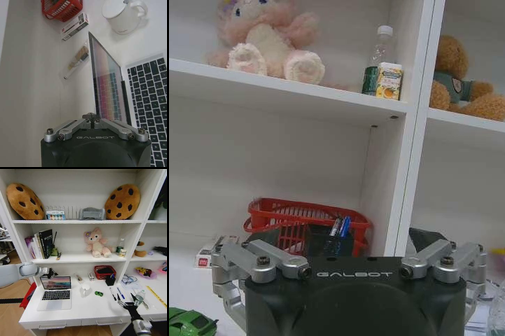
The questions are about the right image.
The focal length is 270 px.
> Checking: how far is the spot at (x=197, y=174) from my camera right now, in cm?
Its depth is about 65.4 cm.
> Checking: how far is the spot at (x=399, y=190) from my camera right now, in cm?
Its depth is about 47.7 cm.
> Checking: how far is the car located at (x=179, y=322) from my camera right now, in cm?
Its depth is about 29.6 cm.
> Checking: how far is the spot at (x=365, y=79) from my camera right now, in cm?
Its depth is about 57.1 cm.
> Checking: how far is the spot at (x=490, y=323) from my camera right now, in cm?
Its depth is about 25.7 cm.
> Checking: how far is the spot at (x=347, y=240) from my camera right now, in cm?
Its depth is about 44.2 cm.
